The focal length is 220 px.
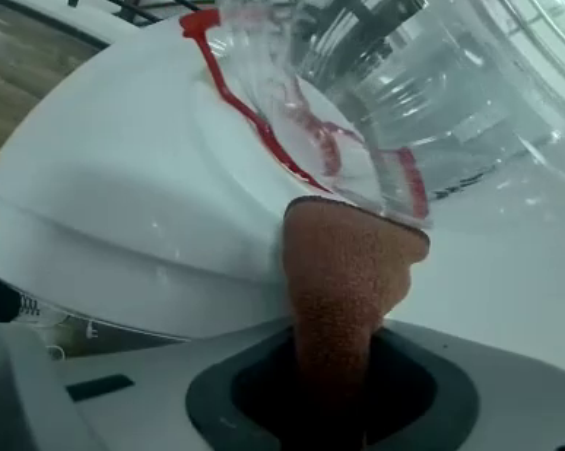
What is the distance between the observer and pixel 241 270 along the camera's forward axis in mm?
117

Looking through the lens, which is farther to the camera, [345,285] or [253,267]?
[253,267]

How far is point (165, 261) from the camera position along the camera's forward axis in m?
0.10

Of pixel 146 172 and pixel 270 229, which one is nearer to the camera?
pixel 146 172

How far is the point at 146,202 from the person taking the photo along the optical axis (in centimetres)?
10.3

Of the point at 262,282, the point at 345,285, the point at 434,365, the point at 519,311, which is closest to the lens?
the point at 434,365

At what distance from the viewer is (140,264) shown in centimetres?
9.6

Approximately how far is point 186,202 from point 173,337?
2.96 inches

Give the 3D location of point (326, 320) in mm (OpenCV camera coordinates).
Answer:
(16, 37, 81)

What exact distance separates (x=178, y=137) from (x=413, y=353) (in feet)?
0.51

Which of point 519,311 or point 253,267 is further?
point 519,311

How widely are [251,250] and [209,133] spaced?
75mm

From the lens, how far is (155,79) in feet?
0.42

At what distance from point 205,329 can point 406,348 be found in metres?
0.09

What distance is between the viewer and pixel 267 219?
13.3 centimetres

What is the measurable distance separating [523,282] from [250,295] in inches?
13.12

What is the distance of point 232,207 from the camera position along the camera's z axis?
12.5 centimetres

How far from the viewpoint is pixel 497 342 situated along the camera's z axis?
0.18 m

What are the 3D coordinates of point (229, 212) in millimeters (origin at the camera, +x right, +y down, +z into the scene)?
(-29, -7, 124)

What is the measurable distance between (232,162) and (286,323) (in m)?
0.10

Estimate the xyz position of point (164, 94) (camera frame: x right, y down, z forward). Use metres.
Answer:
(-0.081, -0.082, 0.127)

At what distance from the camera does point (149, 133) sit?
4.48 inches

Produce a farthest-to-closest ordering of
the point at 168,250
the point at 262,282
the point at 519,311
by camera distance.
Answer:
the point at 519,311 → the point at 262,282 → the point at 168,250
